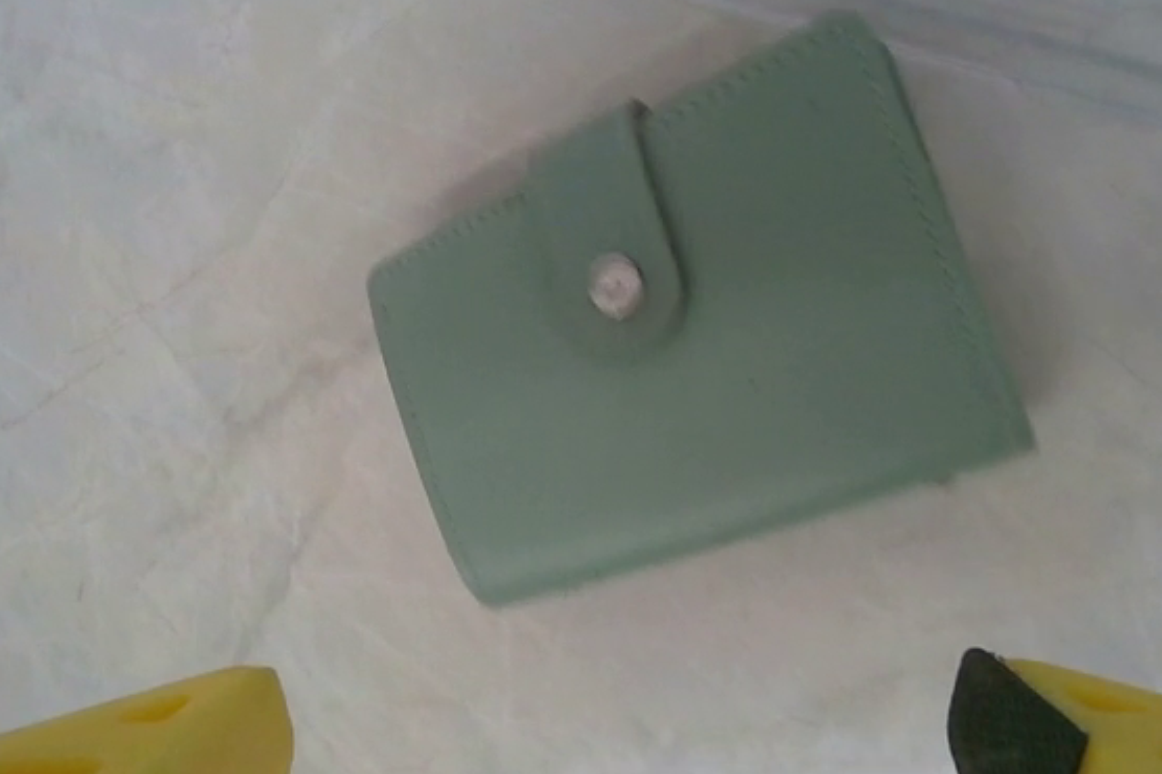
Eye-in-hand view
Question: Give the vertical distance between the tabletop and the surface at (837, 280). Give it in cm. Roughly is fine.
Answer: About 2 cm.

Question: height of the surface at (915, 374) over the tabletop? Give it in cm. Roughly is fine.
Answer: About 2 cm.

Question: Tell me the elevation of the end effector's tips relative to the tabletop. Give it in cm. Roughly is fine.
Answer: About 7 cm.

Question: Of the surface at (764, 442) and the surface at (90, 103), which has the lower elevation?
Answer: The surface at (90, 103).

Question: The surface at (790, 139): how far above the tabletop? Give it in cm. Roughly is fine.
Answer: About 2 cm.

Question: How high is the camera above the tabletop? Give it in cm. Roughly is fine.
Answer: About 16 cm.

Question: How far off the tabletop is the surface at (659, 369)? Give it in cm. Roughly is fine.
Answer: About 2 cm.

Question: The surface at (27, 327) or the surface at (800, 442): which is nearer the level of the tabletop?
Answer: The surface at (27, 327).

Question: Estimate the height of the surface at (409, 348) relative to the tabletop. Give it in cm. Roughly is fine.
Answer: About 2 cm.

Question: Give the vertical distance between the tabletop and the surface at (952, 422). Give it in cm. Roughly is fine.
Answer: About 2 cm.

